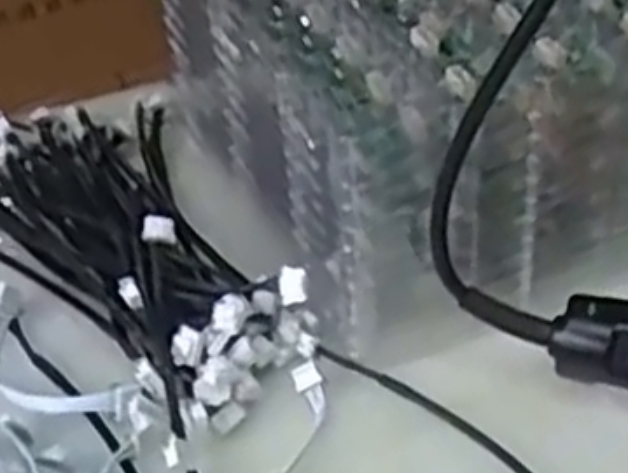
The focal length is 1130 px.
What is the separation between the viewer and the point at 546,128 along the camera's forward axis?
478 mm

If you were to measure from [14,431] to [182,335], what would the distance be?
0.239 feet

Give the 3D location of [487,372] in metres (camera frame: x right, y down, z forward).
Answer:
(0.074, 0.058, 0.477)

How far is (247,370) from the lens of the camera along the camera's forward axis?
466 mm

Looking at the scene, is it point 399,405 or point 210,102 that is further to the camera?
point 210,102

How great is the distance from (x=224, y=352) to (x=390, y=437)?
0.246 feet

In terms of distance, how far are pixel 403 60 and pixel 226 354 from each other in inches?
5.45

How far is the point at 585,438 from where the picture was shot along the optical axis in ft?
1.461

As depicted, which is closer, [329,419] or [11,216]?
[329,419]

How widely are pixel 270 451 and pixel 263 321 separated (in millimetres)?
60

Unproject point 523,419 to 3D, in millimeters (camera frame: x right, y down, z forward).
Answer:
(86, 75, 454)

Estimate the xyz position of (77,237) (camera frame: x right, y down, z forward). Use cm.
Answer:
(-10.4, 0.2, 53.2)

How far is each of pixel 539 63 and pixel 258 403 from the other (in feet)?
0.593

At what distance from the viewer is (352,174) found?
0.443m

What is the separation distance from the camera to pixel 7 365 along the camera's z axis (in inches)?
19.35

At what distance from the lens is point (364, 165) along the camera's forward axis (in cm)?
44.4

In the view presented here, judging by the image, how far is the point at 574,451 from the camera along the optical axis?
0.439m

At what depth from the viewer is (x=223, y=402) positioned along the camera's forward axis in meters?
0.451

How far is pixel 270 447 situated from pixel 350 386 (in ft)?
0.146

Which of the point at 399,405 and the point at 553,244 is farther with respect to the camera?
the point at 553,244
